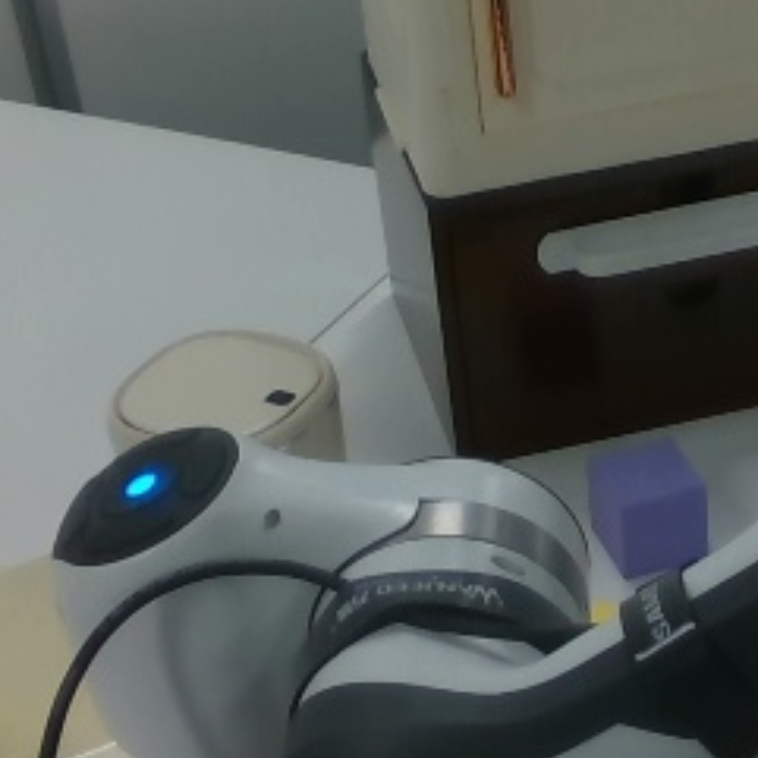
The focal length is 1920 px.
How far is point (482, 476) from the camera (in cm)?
65.3
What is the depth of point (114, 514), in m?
0.62
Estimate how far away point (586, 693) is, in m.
0.54
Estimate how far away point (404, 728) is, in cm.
54.8
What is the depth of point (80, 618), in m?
0.63
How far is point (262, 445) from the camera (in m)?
0.65
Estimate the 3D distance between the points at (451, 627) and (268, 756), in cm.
10.7
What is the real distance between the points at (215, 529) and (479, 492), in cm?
9.0
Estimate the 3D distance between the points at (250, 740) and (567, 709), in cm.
14.9
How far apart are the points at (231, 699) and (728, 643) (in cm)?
18.7
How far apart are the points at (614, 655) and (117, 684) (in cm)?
18.5
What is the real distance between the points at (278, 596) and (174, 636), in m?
0.04
